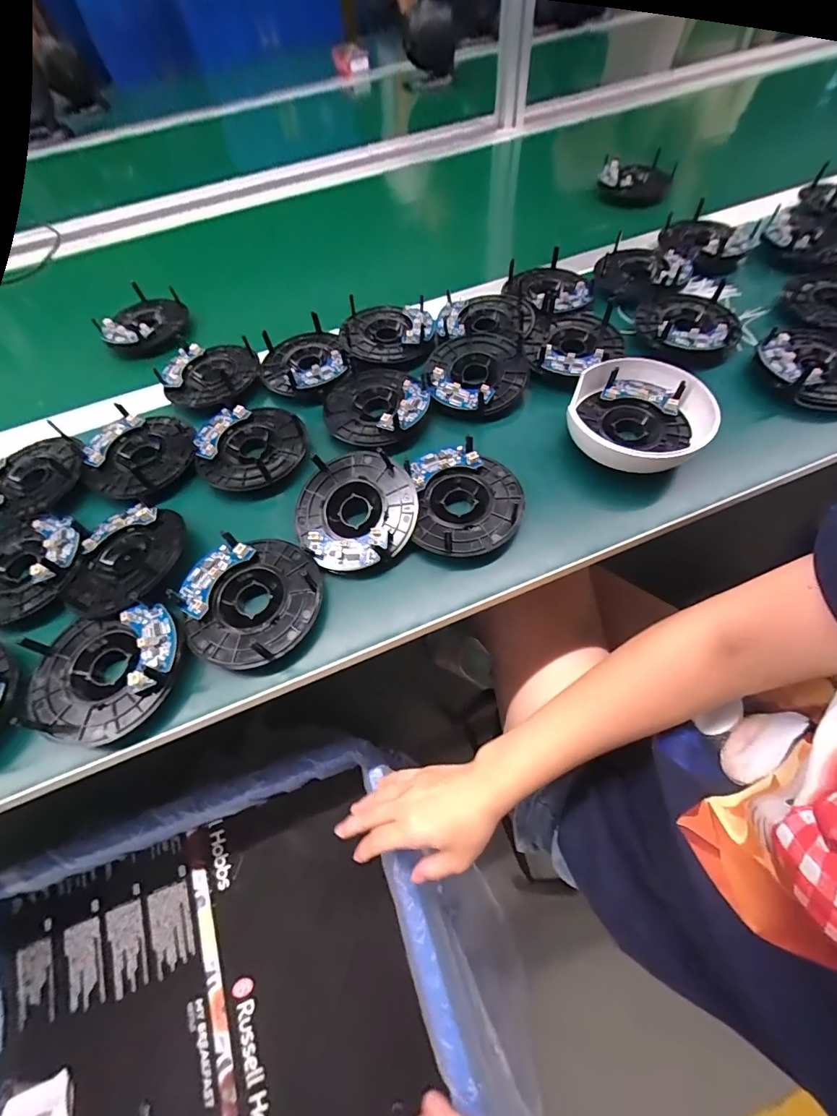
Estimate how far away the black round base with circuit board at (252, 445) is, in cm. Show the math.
Endpoints: (195, 450), (309, 450)
Physical size ≈ 10.5 cm
Size in the image = 309 - 195 = 114 px
Focal length ≈ 430 px
Depth = focal length * physical size / size in the image = 430 * 10.5 / 114 = 39.6 cm
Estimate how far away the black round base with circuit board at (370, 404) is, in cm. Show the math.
Endpoints: (322, 405), (430, 405)
Physical size ≈ 10.4 cm
Size in the image = 430 - 322 = 108 px
Depth = focal length * physical size / size in the image = 430 * 10.4 / 108 = 41.4 cm
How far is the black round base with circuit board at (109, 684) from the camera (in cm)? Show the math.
Endpoints: (24, 647), (180, 647)
Physical size ≈ 10.8 cm
Size in the image = 180 - 24 = 156 px
Depth = focal length * physical size / size in the image = 430 * 10.8 / 156 = 29.8 cm
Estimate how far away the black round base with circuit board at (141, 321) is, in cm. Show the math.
Endpoints: (114, 352), (177, 294)
Physical size ≈ 10.4 cm
Size in the image = sqrt((177 - 114)^2 + (352 - 294)^2) = 86 px
Depth = focal length * physical size / size in the image = 430 * 10.4 / 86 = 52.0 cm
